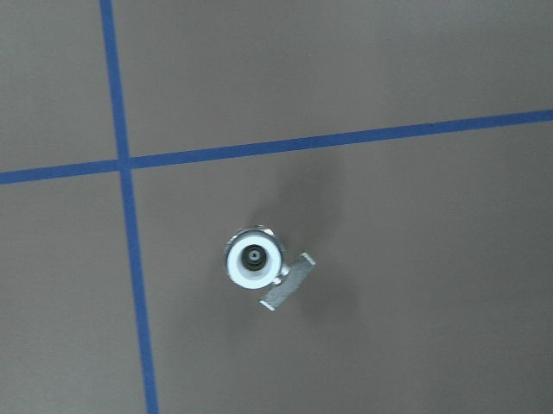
How far is the spot at (138,86) from where the picture was taken? Use cm. Number only.
Answer:
34
Quick one: depth of the spot at (523,210)? Use cm. Number only.
Answer:
36
Give me the direct distance from the spot at (523,210) to the spot at (111,234). Use cm. Number only.
Answer:
37
How far from the camera would you say the spot at (504,272) is? Use cm. Number only.
Answer:
36
Looking at this photo, what's the depth of the spot at (414,391)? Use cm. Number only.
Answer:
36
What depth would a depth sensor at the camera report for the spot at (111,234)? Use cm. Number only.
Answer:
34
Depth estimate for the spot at (13,392), please. Use cm. Number only.
Answer:
34
